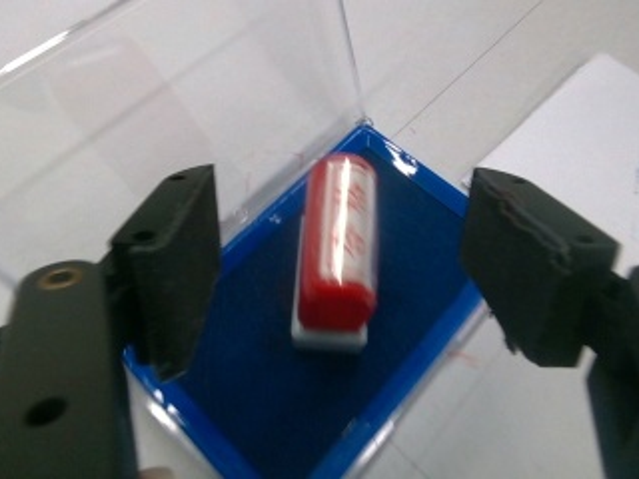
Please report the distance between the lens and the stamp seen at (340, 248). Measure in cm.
~9.8 centimeters

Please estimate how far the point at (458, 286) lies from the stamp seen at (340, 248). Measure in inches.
~3.0 inches

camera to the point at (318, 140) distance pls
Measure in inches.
~7.8 inches

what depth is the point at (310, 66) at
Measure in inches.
~8.5 inches

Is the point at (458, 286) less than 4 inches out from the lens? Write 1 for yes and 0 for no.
0

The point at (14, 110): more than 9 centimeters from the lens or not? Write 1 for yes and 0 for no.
1

